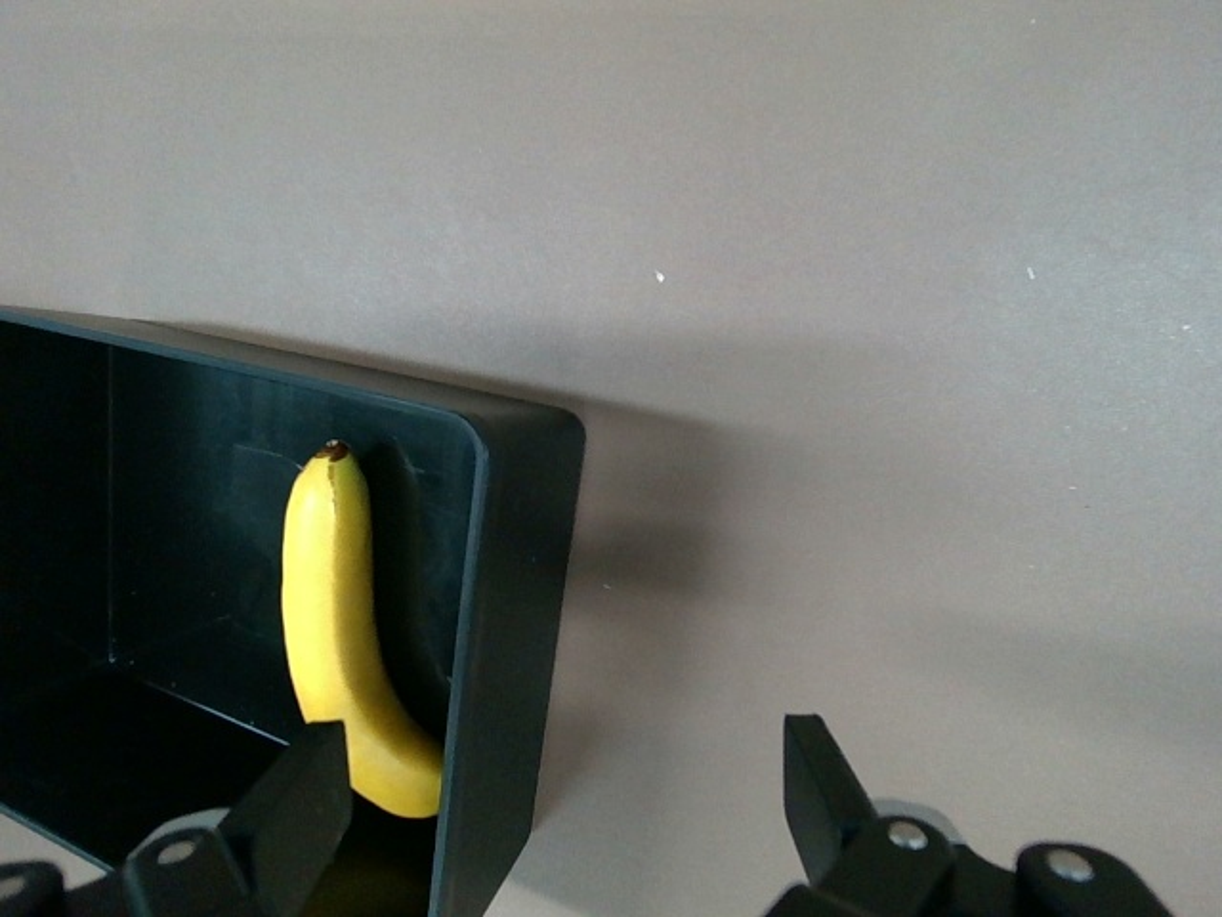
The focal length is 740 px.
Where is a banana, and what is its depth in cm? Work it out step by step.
Pixel: (340, 682)
Edge pixels: (299, 476), (393, 813)
Apparent size = √((393 − 299)² + (813 − 476)²) = 350 px
Real size ≈ 16.5 cm
Depth = focal length × real size ÷ apparent size = 740 × 16.5 ÷ 350 = 34.9 cm
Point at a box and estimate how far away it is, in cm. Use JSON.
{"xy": [159, 440], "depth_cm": 41.9}
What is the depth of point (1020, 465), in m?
0.263
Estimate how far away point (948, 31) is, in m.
0.251
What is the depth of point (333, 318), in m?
0.364
